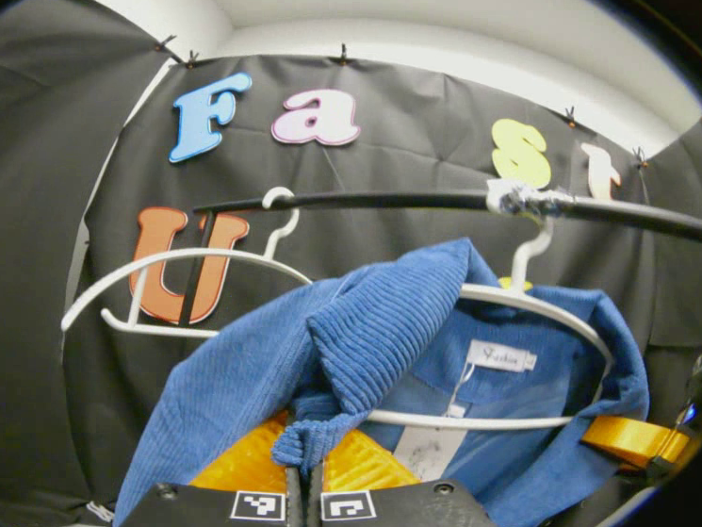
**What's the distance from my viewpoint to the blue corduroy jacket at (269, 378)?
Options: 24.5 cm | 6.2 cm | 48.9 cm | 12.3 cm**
12.3 cm

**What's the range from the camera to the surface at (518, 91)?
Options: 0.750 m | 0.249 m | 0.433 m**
0.750 m

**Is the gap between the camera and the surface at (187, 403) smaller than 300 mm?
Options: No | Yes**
Yes

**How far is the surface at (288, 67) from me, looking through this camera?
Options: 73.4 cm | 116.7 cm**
73.4 cm

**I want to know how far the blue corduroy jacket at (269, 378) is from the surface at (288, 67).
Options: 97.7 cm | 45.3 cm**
97.7 cm

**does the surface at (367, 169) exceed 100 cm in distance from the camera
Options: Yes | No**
No

